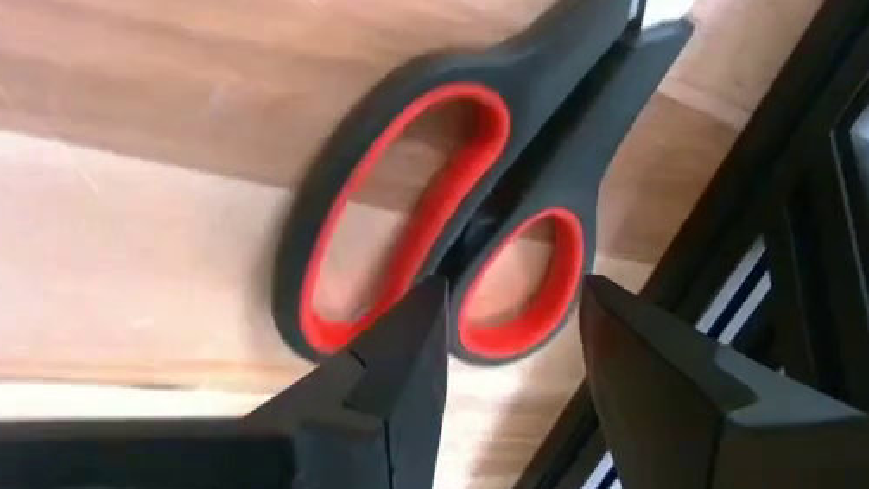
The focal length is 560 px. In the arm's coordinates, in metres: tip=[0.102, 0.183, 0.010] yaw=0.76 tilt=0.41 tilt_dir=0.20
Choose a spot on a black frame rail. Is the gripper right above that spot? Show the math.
Black frame rail: at (804, 147)
Going straight down, the gripper lands at: (488, 242)
Error right in the image ≈ 0.084 m
Error up in the image ≈ 0.010 m
Image right, in the arm's axes = (cos(yaw), sin(yaw)) = (cos(0.76), sin(0.76)) = (0.725, 0.689)
Image up, in the arm's axes = (-sin(yaw), cos(yaw)) = (-0.689, 0.725)
Move = error right × image right + error up × image up = 0.084 × (0.725, 0.689) + 0.010 × (-0.689, 0.725) = (0.054, 0.065) m
New position = tip + move = (0.102, 0.183) + (0.054, 0.065) = (0.156, 0.248) m
Length of the move = √(0.054² + 0.065²) = 0.085 m
Lined up (within 0.02 m)? 0.085 ≥ 0.02, so no
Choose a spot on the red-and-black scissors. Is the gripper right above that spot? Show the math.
Red-and-black scissors: at (443, 216)
Going straight down, the gripper lands at: (488, 242)
Error right in the image ≈ -0.009 m
Error up in the image ≈ 0.008 m
Image right, in the arm's axes = (cos(yaw), sin(yaw)) = (cos(0.76), sin(0.76)) = (0.725, 0.689)
Image up, in the arm's axes = (-sin(yaw), cos(yaw)) = (-0.689, 0.725)
Move = error right × image right + error up × image up = -0.009 × (0.725, 0.689) + 0.008 × (-0.689, 0.725) = (-0.012, 0.000) m
New position = tip + move = (0.102, 0.183) + (-0.012, 0.000) = (0.090, 0.183) m
Length of the move = √((-0.012)² + 0.000²) = 0.012 m
Lined up (within 0.02 m)? 0.012 < 0.02, so yes
